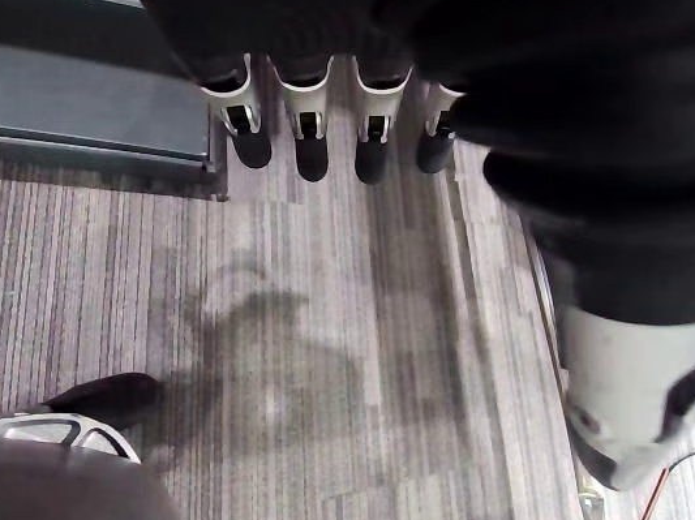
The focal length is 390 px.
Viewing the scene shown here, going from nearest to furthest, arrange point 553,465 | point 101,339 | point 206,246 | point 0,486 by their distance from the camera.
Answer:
point 0,486, point 101,339, point 206,246, point 553,465

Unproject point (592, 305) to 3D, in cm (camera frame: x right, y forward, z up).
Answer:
(5.1, 8.0, -0.9)

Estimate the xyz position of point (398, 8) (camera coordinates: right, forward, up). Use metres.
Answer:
(0.008, 0.062, 0.039)

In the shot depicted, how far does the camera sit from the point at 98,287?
0.541 meters

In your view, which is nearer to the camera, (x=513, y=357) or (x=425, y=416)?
(x=425, y=416)

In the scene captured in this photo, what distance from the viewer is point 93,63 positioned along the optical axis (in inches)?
18.59

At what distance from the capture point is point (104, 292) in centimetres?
54.2

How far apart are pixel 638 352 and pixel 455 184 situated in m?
0.787

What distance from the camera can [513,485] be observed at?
70.6 cm

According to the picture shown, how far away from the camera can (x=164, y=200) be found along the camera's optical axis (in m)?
0.600

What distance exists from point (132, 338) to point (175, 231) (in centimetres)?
16.1

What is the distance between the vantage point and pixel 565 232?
0.235 feet

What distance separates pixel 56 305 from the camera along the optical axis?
1.705ft

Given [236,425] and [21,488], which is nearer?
[21,488]

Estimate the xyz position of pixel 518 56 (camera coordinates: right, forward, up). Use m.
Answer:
(0.024, 0.057, 0.029)

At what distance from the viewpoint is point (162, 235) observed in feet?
1.923

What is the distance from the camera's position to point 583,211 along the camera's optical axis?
66 mm

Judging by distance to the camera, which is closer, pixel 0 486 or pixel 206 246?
pixel 0 486

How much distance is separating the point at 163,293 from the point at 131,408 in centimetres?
15.5

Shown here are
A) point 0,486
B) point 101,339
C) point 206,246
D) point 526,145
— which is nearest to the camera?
point 526,145

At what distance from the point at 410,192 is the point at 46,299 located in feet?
1.977

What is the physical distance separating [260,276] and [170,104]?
10.39 inches

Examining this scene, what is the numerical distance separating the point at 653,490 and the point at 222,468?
3.063 ft
